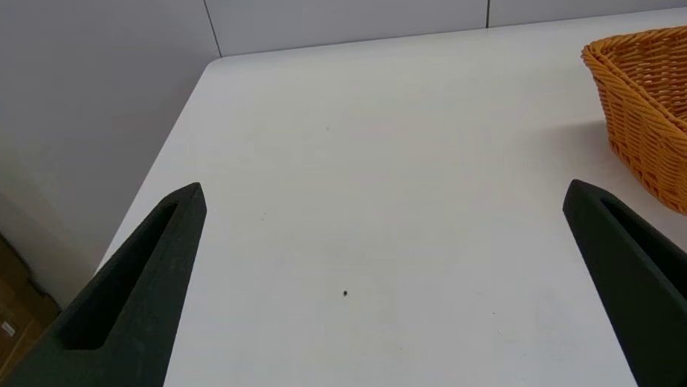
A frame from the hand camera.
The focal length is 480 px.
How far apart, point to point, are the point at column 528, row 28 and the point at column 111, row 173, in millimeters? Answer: About 731 mm
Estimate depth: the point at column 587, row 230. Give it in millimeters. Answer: About 112 mm
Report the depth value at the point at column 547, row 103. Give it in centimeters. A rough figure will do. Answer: About 53 cm
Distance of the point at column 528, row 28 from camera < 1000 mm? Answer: Yes
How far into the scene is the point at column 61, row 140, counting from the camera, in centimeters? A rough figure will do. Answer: About 83 cm
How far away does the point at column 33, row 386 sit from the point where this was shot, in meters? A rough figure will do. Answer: About 0.07 m
